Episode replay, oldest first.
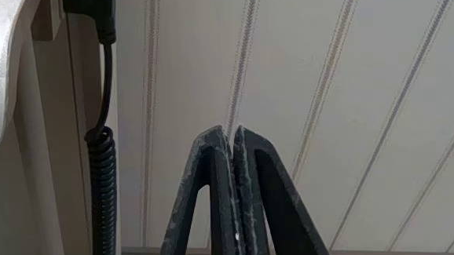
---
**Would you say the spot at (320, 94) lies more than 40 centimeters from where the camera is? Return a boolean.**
true

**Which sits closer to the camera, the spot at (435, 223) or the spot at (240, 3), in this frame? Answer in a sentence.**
Comparing the spot at (435, 223) with the spot at (240, 3), the nearer to the camera is the spot at (240, 3).

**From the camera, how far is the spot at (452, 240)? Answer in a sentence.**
The camera sees the spot at (452, 240) at a depth of 102.1 centimeters.

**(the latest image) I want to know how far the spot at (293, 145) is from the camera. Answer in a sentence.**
The image puts the spot at (293, 145) at a depth of 79.6 centimeters.

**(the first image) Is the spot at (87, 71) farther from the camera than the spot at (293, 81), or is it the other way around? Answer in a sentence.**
Of the pair the spot at (87, 71) and the spot at (293, 81), the one farther out is the spot at (293, 81).

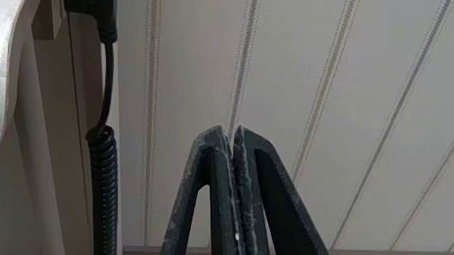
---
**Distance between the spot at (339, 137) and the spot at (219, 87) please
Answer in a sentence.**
As the crow flies, the spot at (339, 137) to the spot at (219, 87) is 21.7 centimeters.

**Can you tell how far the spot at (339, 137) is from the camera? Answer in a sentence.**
Measured from the camera, the spot at (339, 137) is 79.4 centimeters away.

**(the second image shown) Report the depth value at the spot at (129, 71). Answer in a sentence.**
The camera is separated from the spot at (129, 71) by 67.6 centimeters.

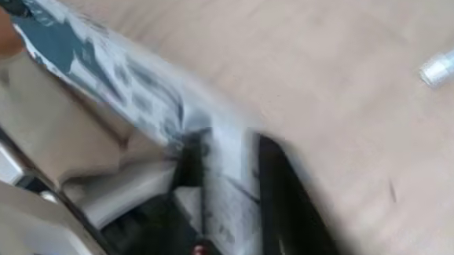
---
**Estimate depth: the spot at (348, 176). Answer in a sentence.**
The distance between the lens and the spot at (348, 176) is 34.8 centimeters.

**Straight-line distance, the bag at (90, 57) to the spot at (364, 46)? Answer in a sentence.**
The direct distance between the bag at (90, 57) and the spot at (364, 46) works out to 20.6 centimeters.

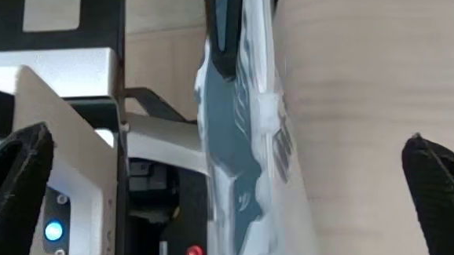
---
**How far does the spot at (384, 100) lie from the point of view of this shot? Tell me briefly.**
The spot at (384, 100) is at a depth of 32.4 centimeters.

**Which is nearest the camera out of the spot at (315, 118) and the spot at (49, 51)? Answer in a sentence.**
Of the spot at (315, 118) and the spot at (49, 51), nearest the camera position is the spot at (315, 118).

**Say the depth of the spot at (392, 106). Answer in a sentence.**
Relative to the camera, the spot at (392, 106) sits at a depth of 32.2 centimeters.

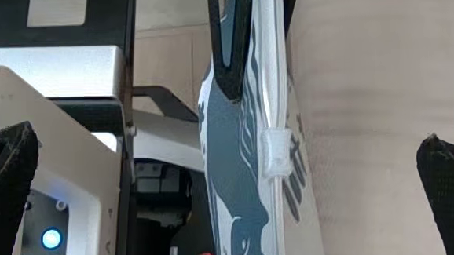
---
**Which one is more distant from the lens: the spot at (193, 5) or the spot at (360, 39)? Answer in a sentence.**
In this photo, of the spot at (193, 5) and the spot at (360, 39), the more distant one is the spot at (193, 5).

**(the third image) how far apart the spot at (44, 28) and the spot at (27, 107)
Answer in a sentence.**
The distance separating the spot at (44, 28) and the spot at (27, 107) is roughly 132.3 centimeters.

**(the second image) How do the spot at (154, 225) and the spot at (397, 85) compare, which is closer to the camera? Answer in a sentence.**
Of the spot at (397, 85) and the spot at (154, 225), the one nearer the lens is the spot at (397, 85).

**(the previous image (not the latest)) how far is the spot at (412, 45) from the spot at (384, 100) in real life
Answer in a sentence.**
Going straight from the spot at (384, 100) to the spot at (412, 45) covers 4.4 centimeters.

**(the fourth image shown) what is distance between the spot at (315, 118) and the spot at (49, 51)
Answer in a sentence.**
Taking depth into account, the spot at (315, 118) and the spot at (49, 51) are 33.4 centimeters apart.

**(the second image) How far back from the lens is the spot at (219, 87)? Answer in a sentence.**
The z-distance from the camera to the spot at (219, 87) is 70.3 centimeters.

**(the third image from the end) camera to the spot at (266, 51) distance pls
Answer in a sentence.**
The distance from the camera to the spot at (266, 51) is 38.7 centimeters.

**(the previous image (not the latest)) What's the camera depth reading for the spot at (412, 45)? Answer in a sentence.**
The estimated depth of the spot at (412, 45) from the camera is 33.7 centimeters.

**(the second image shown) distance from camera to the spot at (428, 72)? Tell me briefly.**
The spot at (428, 72) is at a depth of 71.9 centimeters.

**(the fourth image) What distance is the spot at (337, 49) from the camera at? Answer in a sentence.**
The range from the camera to the spot at (337, 49) is 34.0 centimeters.

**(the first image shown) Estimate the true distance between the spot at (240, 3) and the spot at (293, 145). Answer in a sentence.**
The spot at (293, 145) lies at a distance from the spot at (240, 3) of about 26.6 centimeters.

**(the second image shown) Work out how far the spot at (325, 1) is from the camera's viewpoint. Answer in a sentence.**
The z-distance from the camera to the spot at (325, 1) is 62.7 centimeters.

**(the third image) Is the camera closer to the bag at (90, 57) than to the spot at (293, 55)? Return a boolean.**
true

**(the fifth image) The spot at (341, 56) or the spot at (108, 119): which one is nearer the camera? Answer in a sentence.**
Between the spot at (341, 56) and the spot at (108, 119), the one that comes first in depth is the spot at (341, 56).

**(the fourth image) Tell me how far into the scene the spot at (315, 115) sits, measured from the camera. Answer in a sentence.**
The distance from the camera to the spot at (315, 115) is 32.3 centimeters.

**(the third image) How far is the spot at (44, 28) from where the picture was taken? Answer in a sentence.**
From where the picture was taken, the spot at (44, 28) is about 27.7 centimeters away.

